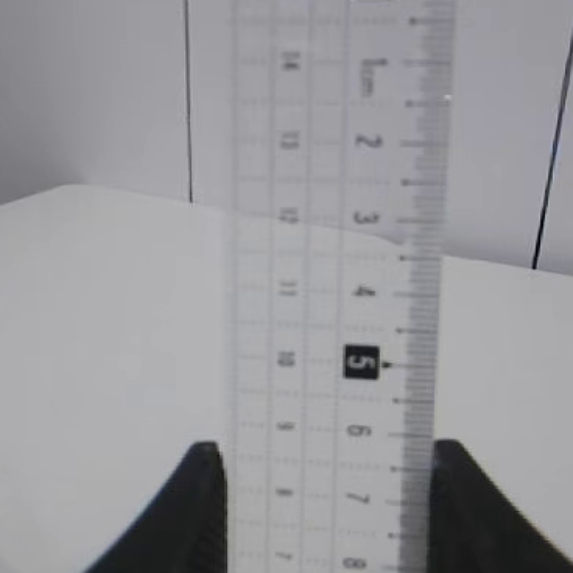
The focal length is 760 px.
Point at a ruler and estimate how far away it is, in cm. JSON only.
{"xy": [341, 39], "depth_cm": 10.4}
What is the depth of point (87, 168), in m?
0.96
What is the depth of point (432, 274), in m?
0.11
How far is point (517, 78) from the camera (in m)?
0.70
